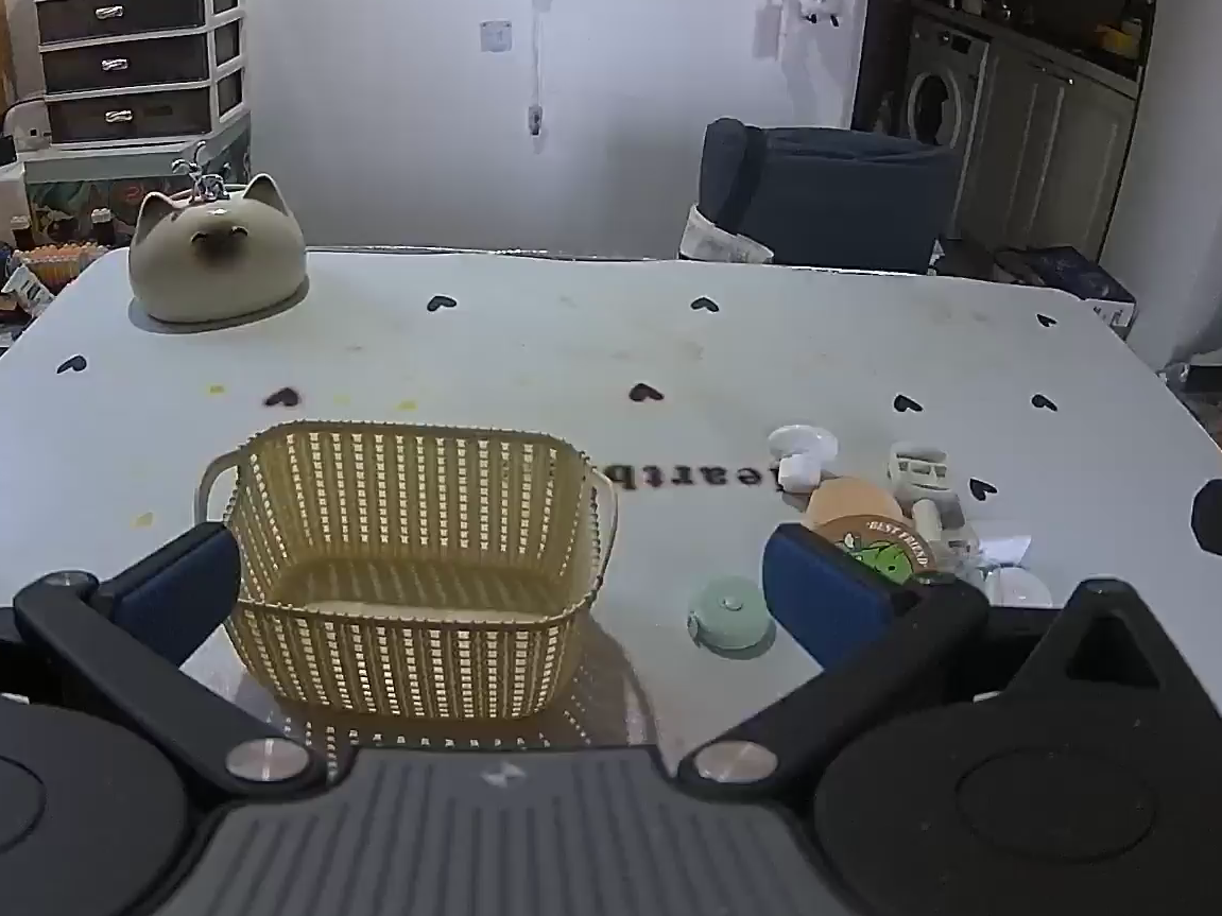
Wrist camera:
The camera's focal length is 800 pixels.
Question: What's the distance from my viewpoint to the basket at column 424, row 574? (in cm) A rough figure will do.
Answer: The camera is 48 centimeters from the basket at column 424, row 574.

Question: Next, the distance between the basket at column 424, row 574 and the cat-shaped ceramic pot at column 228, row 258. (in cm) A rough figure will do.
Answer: About 39 centimeters apart.

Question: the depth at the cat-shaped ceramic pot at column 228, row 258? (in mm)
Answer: Around 712 millimeters.

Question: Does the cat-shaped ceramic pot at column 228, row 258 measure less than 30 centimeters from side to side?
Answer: Yes

